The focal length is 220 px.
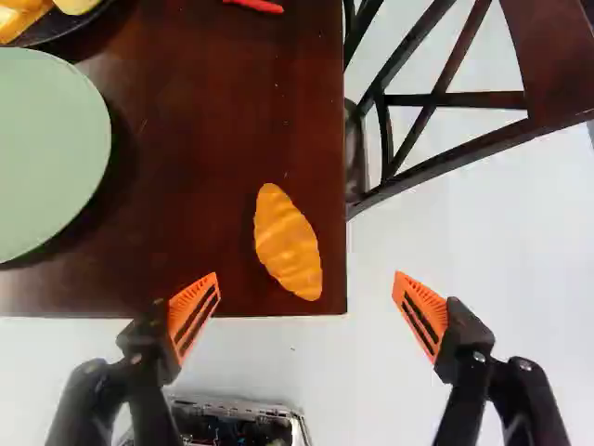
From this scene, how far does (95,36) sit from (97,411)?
1.385 ft

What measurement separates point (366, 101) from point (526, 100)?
0.465 m

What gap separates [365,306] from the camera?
3.298 feet

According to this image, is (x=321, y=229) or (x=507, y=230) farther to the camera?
(x=507, y=230)

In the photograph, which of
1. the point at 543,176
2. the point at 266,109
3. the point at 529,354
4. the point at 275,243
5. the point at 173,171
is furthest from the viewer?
the point at 543,176

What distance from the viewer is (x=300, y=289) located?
0.240m

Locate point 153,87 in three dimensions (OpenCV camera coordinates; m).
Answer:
(-0.193, -0.182, 0.277)

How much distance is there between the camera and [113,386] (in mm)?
102

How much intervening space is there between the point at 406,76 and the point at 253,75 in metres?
1.394

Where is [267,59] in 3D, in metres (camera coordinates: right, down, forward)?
(-0.054, -0.246, 0.314)

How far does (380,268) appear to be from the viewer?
3.448 ft

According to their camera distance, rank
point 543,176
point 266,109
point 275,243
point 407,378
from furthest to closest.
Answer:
point 543,176 → point 407,378 → point 266,109 → point 275,243

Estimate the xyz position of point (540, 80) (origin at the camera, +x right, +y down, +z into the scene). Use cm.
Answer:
(32.4, -20.8, 29.1)

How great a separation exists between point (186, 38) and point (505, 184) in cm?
168.6

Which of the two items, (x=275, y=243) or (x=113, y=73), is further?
(x=113, y=73)

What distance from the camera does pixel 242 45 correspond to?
311 mm

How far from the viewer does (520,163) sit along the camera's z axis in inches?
53.49

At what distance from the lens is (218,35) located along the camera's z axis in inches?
12.09

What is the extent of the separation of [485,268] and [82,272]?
1531 millimetres

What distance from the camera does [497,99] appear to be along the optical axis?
0.358m

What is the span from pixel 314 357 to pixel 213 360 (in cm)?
40.2

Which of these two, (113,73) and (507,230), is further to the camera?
(507,230)

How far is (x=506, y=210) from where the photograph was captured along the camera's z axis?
4.161 feet
